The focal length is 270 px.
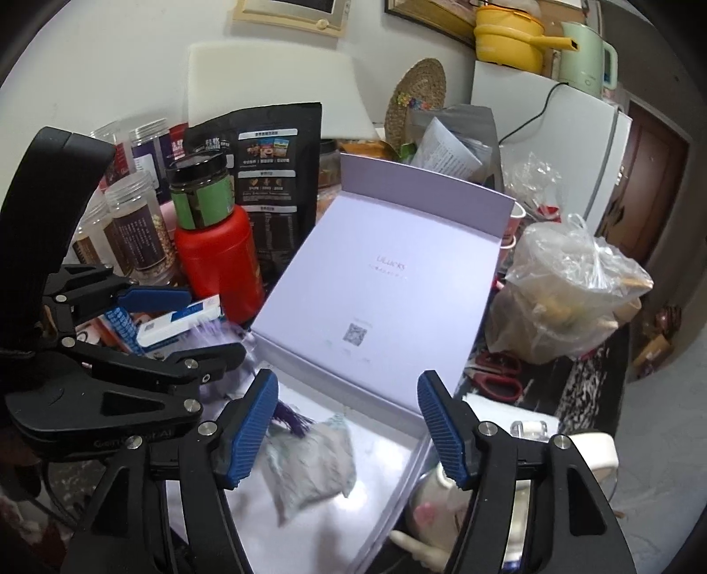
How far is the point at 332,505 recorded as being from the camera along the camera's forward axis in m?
0.210

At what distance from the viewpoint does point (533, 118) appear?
496 mm

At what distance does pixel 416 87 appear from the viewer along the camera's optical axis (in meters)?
0.399

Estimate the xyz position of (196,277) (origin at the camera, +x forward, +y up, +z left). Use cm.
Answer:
(29.8, 2.9, 18.6)

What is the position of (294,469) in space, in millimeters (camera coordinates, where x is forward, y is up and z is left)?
(202, -146, 47)

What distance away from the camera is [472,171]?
0.349m

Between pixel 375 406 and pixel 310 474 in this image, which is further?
pixel 375 406

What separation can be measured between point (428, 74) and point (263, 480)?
2.306ft

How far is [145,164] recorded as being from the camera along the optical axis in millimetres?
243

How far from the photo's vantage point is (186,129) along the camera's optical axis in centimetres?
30.4

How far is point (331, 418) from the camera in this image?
27.1cm

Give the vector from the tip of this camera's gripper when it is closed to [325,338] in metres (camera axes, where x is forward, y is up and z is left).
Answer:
(0.142, -0.001, 0.024)

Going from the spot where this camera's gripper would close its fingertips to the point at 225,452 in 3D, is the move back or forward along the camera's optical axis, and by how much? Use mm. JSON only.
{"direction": "back", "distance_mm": 62}

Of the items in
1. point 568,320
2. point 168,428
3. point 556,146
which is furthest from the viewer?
point 556,146

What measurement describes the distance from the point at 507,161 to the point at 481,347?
15.42 inches

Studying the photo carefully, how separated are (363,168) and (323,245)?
0.372 feet

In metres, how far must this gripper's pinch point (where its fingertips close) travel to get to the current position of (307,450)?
0.131

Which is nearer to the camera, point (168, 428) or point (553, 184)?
point (168, 428)

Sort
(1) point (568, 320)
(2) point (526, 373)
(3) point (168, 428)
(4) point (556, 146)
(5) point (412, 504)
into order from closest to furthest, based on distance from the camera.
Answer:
1. (3) point (168, 428)
2. (5) point (412, 504)
3. (1) point (568, 320)
4. (2) point (526, 373)
5. (4) point (556, 146)

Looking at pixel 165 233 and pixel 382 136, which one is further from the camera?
pixel 382 136

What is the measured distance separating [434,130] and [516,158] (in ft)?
0.734

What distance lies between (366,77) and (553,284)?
582 mm

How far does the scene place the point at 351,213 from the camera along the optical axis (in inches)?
13.14

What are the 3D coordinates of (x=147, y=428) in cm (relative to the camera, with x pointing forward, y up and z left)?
(7.0, -4.6, 7.2)

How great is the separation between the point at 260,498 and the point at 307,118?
42.0cm

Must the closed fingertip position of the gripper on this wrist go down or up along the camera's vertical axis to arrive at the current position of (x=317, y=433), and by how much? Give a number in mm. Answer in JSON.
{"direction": "down", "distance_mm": 85}

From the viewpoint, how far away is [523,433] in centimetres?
12.3
